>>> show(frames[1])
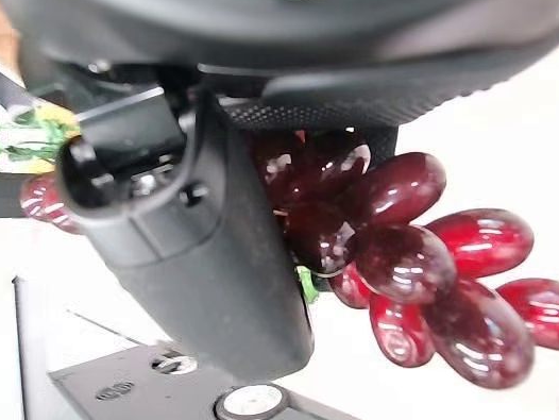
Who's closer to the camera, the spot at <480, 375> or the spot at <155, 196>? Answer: spot at <155, 196>
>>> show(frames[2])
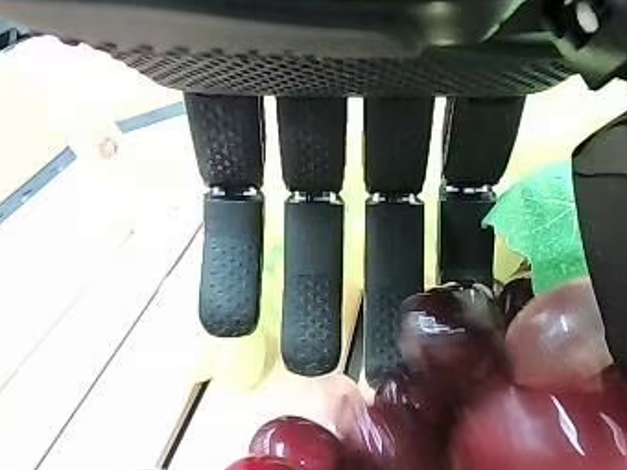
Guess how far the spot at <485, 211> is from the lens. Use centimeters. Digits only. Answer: 14.0
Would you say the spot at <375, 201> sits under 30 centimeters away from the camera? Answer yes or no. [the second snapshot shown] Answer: yes
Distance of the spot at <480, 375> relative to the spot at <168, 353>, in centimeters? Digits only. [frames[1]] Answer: 131.8
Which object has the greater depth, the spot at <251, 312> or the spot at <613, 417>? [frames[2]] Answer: spot at <251, 312>
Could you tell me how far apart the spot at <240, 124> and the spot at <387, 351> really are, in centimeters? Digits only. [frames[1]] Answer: 8.0
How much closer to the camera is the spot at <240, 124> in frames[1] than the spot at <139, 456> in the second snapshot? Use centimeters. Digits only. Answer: 14.0
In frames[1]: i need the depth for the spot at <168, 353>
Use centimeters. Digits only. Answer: 119.9
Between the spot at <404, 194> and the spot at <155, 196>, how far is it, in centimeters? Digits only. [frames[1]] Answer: 7.0
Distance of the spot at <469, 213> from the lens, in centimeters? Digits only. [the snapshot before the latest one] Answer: 10.2
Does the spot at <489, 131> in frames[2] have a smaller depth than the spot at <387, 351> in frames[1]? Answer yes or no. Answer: no
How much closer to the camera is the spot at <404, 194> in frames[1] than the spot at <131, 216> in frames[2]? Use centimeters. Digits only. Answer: 28.5
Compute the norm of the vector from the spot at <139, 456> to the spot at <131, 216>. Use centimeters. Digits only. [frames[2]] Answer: 19.8
